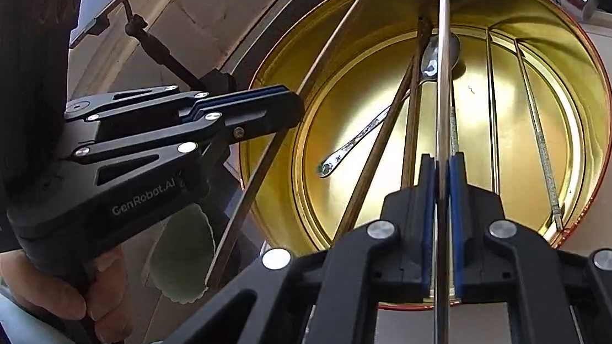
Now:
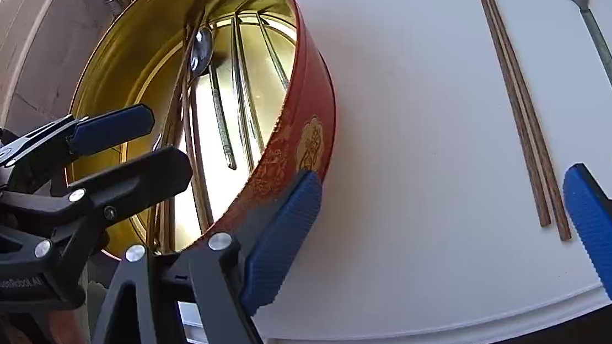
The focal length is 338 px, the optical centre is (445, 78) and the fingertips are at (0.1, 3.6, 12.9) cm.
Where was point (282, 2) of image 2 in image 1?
[547, 41]
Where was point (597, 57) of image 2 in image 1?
out of view
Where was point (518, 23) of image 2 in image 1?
out of view
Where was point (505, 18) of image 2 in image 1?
out of view
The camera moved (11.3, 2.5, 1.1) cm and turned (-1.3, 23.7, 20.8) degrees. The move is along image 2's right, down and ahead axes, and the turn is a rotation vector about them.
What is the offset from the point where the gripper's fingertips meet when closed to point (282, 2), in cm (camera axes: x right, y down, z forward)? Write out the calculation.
Match in image 1: (547, 41)
Lens distortion: too large to triangulate
Depth by eye ≈ 27.8 cm
Right of the camera ≈ -14.9 cm
Down from the camera ≈ -6.9 cm
From the fingertips = (right, down, depth) - fingertips = (-14.9, -6.9, 27.8) - (0.1, 3.6, 12.9) = (-15.0, -10.5, 14.9) cm
Would closing now pinch that exact spot? no
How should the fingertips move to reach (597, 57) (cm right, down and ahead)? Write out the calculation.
Match in image 1: out of view, so can't triangulate
Depth by eye ≈ 29.5 cm
Right of the camera ≈ 14.4 cm
Down from the camera ≈ -2.0 cm
From the fingertips = (right, down, depth) - fingertips = (14.4, -2.0, 29.5) - (0.1, 3.6, 12.9) = (14.3, -5.6, 16.6) cm
Would closing now pinch that exact spot? no
